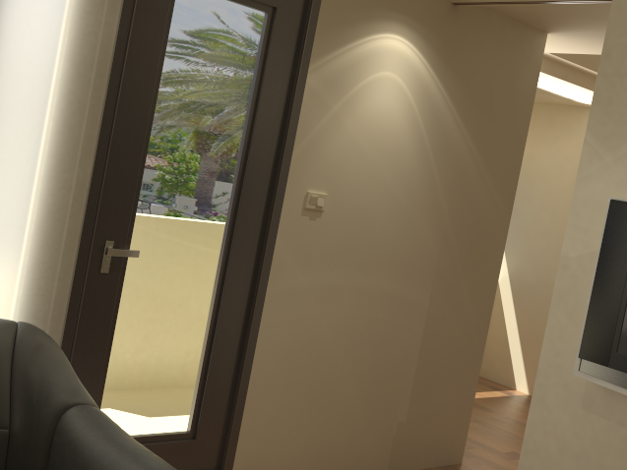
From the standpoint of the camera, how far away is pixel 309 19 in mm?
3885

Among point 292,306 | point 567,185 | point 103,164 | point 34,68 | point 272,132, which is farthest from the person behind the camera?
point 567,185

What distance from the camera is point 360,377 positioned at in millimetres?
4596

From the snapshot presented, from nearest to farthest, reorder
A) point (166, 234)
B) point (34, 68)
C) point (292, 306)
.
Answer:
point (34, 68)
point (166, 234)
point (292, 306)

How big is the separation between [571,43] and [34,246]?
361 centimetres

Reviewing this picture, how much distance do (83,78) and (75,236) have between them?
0.60 metres

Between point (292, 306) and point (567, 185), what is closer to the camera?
point (292, 306)

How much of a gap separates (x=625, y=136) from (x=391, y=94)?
3.68ft

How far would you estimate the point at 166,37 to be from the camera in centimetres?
344

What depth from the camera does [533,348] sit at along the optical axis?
25.2 ft

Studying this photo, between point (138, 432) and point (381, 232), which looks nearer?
point (138, 432)

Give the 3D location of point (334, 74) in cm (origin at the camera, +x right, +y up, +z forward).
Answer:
(10, 75, 406)

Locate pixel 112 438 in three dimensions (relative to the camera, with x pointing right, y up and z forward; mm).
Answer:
(-620, -627, 2693)

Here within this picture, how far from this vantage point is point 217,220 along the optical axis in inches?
150

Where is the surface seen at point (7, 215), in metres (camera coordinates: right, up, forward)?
(-1.10, 0.07, 3.06)

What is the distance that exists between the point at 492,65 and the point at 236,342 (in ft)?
7.05

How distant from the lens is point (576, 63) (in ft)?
19.9

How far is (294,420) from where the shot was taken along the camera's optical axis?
4.32 metres

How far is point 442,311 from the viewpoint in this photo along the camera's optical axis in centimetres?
497

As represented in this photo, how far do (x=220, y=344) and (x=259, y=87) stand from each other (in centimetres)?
116

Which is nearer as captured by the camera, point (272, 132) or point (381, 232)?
point (272, 132)

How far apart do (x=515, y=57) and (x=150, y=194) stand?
8.10ft

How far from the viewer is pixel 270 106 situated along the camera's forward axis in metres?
3.86
